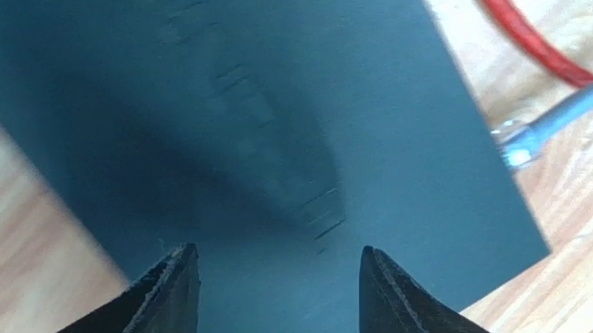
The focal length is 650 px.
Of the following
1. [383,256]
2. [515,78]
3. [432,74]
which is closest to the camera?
[383,256]

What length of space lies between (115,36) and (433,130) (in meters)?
0.080

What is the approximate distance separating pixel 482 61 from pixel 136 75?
99 mm

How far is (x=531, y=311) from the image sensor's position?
219 millimetres

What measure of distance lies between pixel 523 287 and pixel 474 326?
12.8 centimetres

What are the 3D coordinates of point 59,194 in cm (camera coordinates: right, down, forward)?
(-5.6, 0.7, 15.1)

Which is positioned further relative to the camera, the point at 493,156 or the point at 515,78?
the point at 515,78

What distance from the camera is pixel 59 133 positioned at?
0.480 ft

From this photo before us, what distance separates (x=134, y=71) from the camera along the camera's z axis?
14.5 cm

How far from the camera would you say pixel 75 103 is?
0.145m

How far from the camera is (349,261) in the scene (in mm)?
171

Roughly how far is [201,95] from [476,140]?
2.78 inches

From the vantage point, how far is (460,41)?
18.5 centimetres

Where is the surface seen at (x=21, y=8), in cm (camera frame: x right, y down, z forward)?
(-5.9, -3.4, 13.7)

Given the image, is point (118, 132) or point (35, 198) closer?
point (118, 132)

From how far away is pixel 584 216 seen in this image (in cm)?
21.1

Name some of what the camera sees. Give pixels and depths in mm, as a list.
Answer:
- grey plug (518,139): 180 mm

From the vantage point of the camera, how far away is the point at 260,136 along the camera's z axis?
156 mm
